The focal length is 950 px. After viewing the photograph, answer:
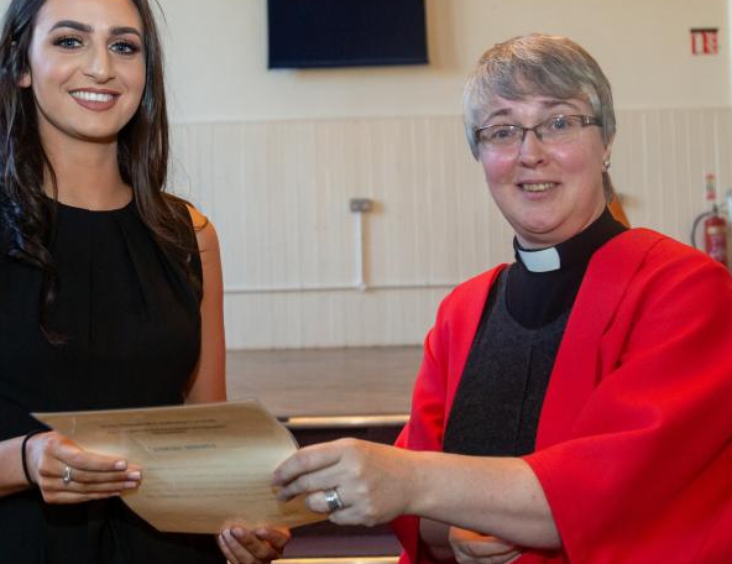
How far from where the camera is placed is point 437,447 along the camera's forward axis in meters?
1.42

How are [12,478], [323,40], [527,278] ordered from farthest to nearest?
[323,40]
[527,278]
[12,478]

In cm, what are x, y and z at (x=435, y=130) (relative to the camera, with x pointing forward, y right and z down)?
(699, 51, -111)

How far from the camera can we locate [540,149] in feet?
4.31

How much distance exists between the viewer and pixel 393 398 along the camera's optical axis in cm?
393

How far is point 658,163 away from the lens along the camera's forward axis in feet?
23.1

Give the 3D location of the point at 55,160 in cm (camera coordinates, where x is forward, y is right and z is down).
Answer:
(136, -45, -18)

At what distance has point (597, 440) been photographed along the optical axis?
3.62 feet

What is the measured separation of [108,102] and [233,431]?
0.56 meters

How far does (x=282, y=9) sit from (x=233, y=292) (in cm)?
207

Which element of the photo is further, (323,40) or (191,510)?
(323,40)

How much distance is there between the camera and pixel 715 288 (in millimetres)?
1163

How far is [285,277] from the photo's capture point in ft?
23.1

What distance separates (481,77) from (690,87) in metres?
6.20

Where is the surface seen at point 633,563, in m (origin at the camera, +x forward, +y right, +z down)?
(1.10, 0.31, 0.32)

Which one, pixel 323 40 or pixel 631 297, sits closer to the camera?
pixel 631 297

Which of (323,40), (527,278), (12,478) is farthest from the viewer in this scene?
(323,40)

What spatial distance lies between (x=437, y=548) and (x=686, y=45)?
644 cm

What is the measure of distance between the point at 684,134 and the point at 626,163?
0.47 metres

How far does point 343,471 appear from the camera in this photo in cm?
103

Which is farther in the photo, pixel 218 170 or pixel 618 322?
pixel 218 170

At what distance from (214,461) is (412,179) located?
6.03 meters

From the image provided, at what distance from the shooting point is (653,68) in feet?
23.0
